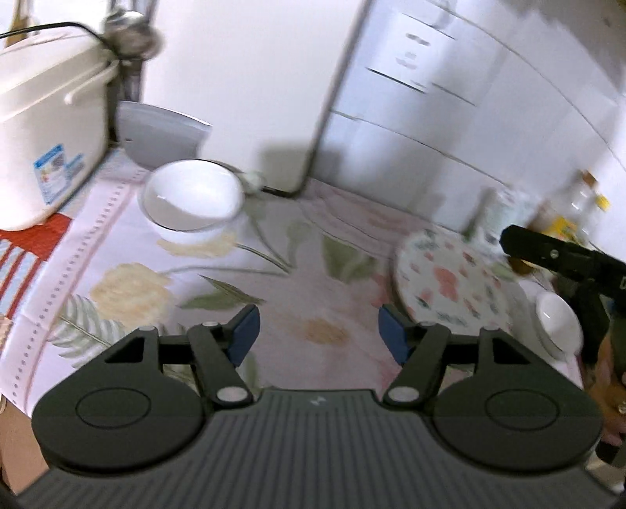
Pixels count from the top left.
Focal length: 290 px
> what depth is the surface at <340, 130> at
40.9 cm
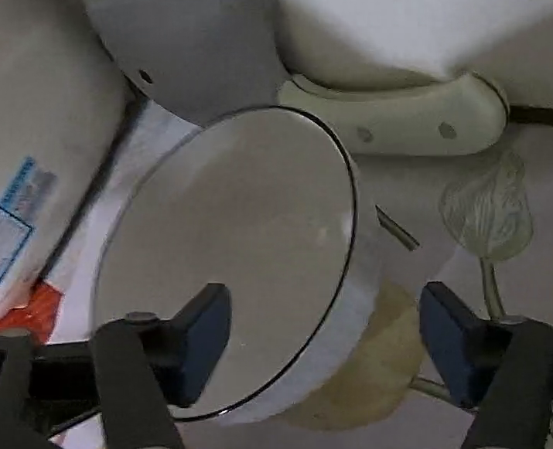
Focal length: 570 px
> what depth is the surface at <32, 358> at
8.5 cm
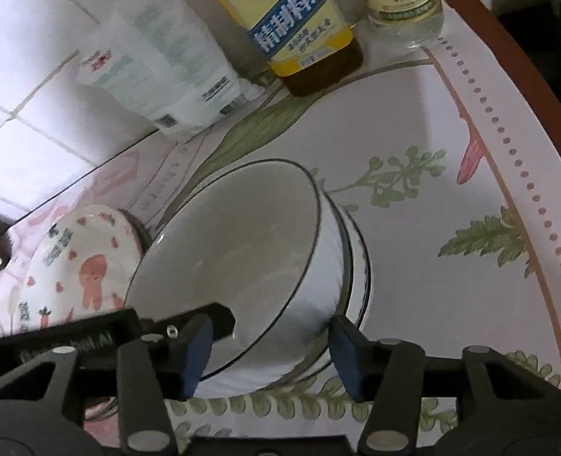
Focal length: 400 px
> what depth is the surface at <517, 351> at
20.9 cm
